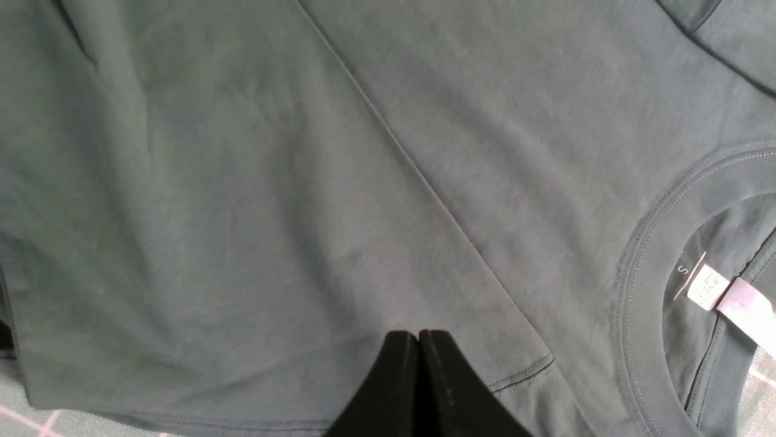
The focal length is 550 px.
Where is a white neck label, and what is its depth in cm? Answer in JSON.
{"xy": [721, 291], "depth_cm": 29.5}
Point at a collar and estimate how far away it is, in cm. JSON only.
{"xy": [642, 243], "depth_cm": 28.9}
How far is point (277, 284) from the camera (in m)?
0.265
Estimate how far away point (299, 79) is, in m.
0.264
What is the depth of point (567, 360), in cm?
28.7
